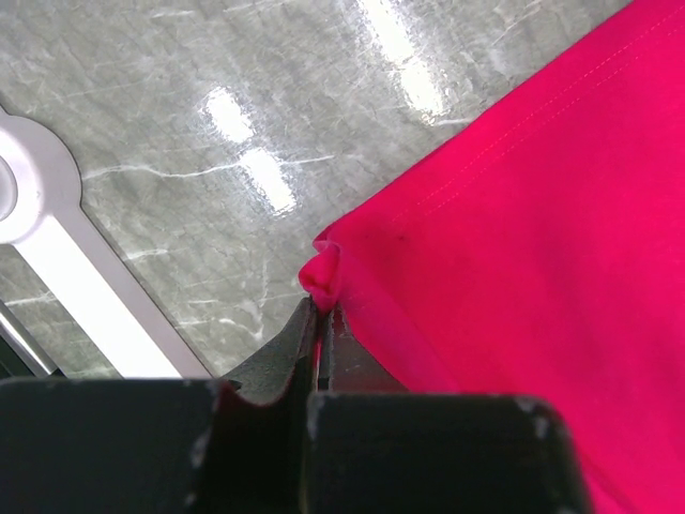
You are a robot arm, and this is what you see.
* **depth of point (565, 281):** 20.3 cm
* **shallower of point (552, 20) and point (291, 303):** point (552, 20)
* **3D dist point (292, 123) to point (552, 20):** 11.9 cm
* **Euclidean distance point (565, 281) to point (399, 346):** 8.7 cm
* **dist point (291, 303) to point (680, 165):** 19.1 cm
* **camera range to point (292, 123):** 19.3 cm
